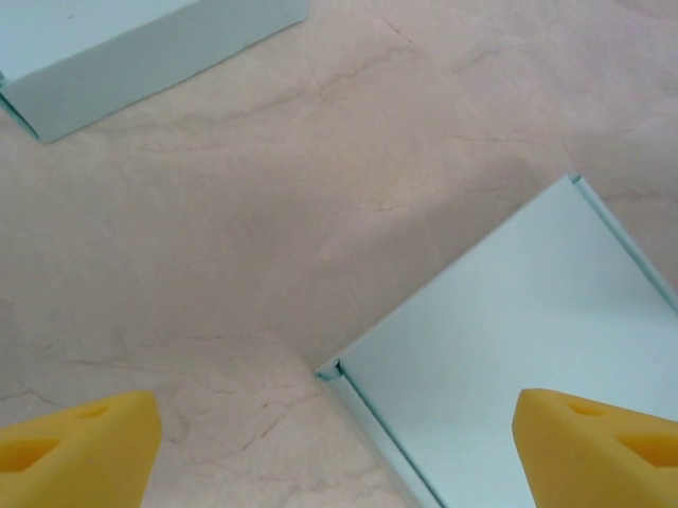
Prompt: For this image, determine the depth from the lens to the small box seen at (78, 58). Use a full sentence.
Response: The distance between the lens and the small box seen at (78, 58) is 6.3 inches.

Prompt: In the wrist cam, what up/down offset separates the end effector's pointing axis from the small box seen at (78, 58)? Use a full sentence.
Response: The gripper-frame vertical offset from the gripper line to the small box seen at (78, 58) comes out to 2.8 inches up.

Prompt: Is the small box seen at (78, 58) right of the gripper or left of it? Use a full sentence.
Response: To line up with the small box seen at (78, 58), the gripper must shift left.

